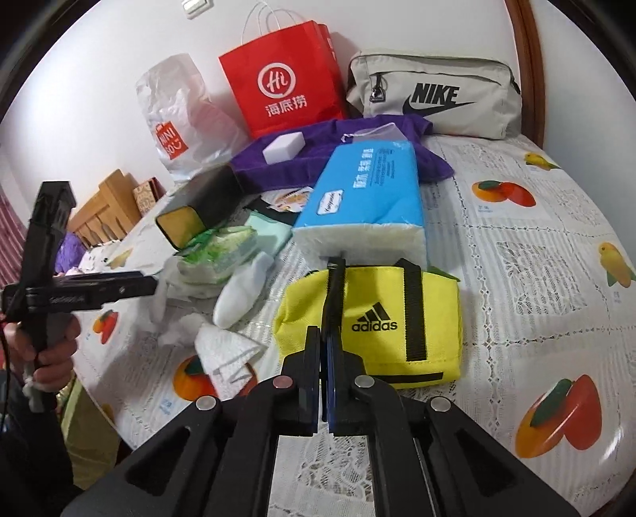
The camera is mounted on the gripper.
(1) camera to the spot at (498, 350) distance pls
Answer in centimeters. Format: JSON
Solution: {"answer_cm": 11.8}
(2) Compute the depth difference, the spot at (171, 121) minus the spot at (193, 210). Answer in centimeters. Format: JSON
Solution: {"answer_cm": 14.9}
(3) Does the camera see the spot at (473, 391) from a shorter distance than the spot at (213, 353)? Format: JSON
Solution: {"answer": true}
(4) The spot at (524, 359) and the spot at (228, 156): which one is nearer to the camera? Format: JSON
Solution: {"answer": "spot at (524, 359)"}
